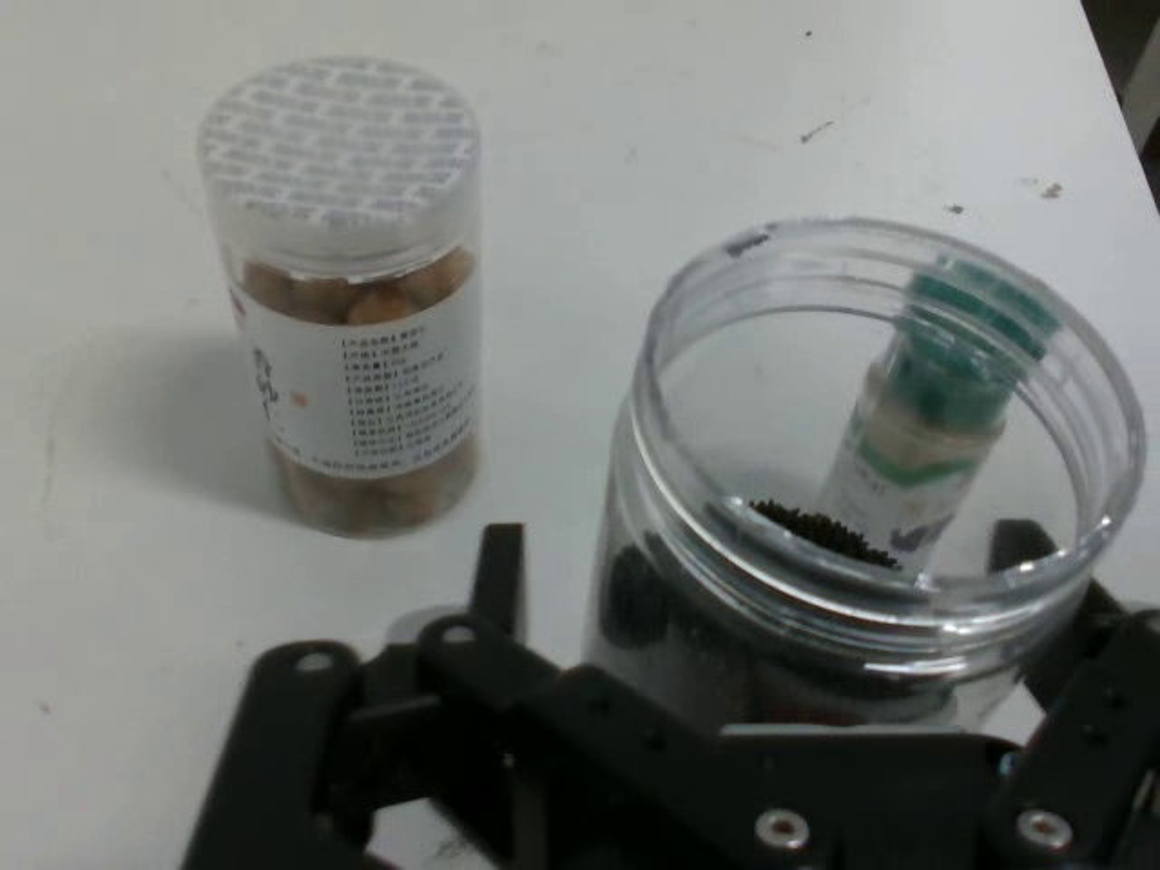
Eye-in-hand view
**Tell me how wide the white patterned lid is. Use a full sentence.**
The estimated width of the white patterned lid is 61 millimeters.

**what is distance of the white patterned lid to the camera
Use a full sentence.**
Judging by eye, the white patterned lid is 250 millimeters from the camera.

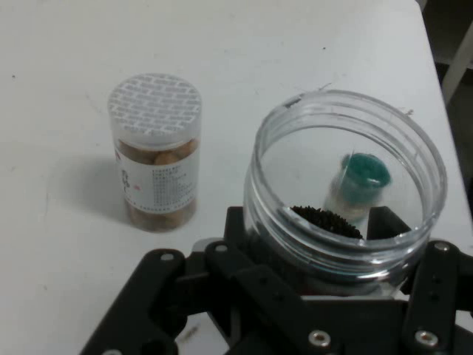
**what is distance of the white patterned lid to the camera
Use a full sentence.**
Judging by eye, the white patterned lid is 307 millimeters from the camera.

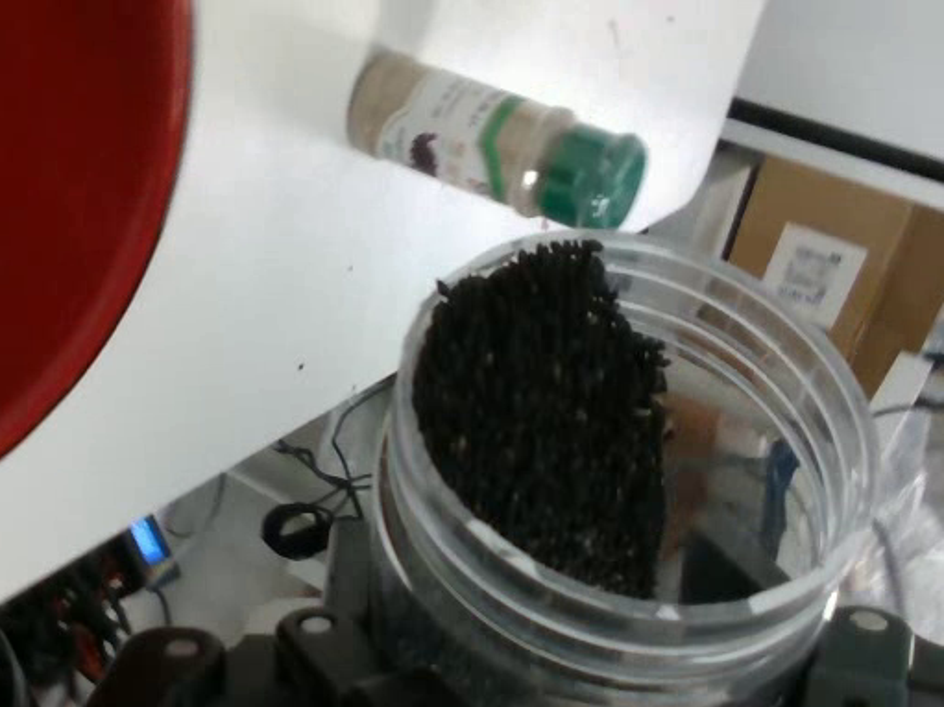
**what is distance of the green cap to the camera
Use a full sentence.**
Judging by eye, the green cap is 366 millimeters from the camera.

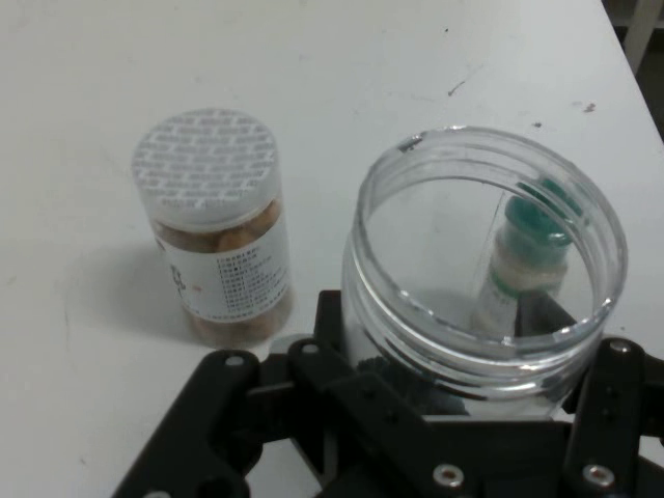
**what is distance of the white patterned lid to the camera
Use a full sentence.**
Judging by eye, the white patterned lid is 274 millimeters from the camera.

